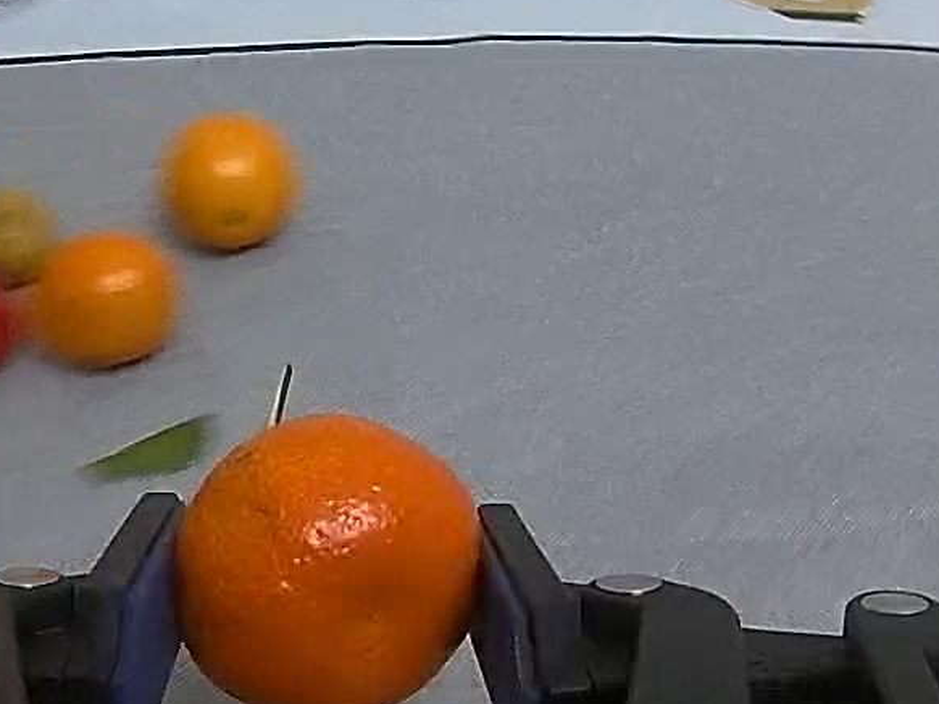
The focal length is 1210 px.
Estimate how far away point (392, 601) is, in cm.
12.1
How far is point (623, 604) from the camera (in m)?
0.101
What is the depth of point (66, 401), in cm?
31.0
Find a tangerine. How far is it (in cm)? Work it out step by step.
Location: (328, 544)
Endpoints: (245, 703), (404, 437)
Size in pixels = sqrt((404 - 245)^2 + (703 - 437)^2) = 310 px
Actual size: about 3.4 cm
Depth = focal length * actual size / size in pixels = 1210 * 3.4 / 310 = 13.3 cm
